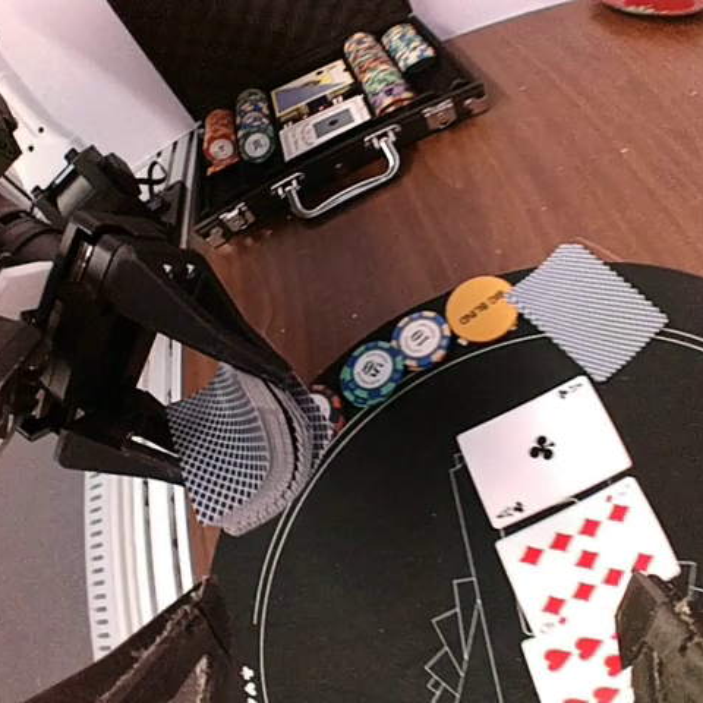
the card at [551, 447] real-world length (millimeters)	85
dist the black case at [213, 50] to the card at [551, 447] (millimeters)	543
deeper object, the black case at [213, 50] vs the card at [551, 447]	black case
